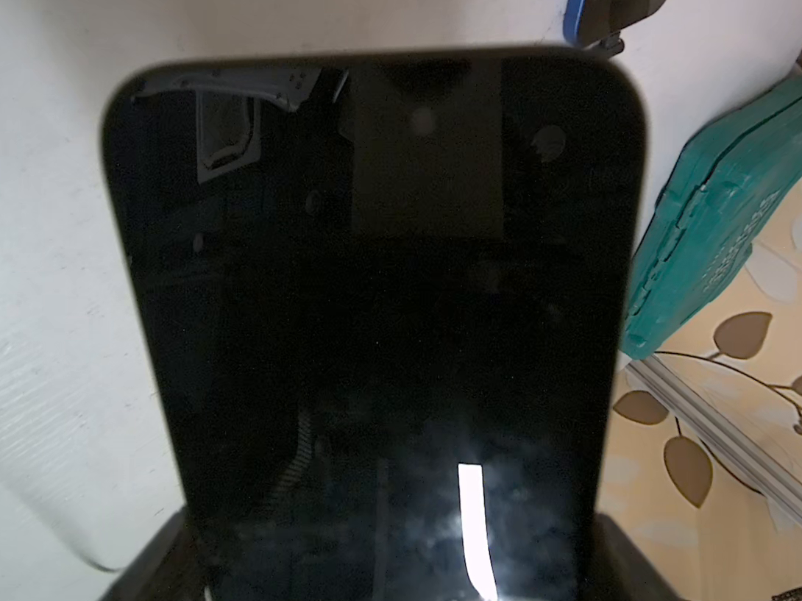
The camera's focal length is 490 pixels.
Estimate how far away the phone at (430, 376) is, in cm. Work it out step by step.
Actual size ≈ 7.2 cm
Opposite edges: (157, 380), (612, 374)
Size in pixels = √((612 − 157)² + (380 − 374)²) = 455 px
Depth = focal length × actual size ÷ size in pixels = 490 × 7.2 ÷ 455 = 7.8 cm
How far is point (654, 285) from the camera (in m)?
0.461
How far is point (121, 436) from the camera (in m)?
0.201
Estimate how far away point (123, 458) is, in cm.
20.9
